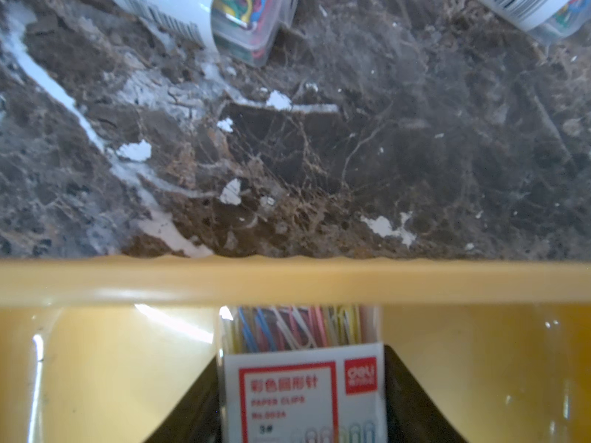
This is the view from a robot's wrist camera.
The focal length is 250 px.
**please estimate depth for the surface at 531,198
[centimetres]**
10.6 cm.

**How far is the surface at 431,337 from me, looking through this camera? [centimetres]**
10.4 cm.

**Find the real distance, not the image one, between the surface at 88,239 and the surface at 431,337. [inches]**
5.7 in.

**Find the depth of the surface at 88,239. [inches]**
3.9 in.

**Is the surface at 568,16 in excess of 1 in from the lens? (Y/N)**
Y.

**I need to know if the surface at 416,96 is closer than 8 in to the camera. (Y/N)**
Y.

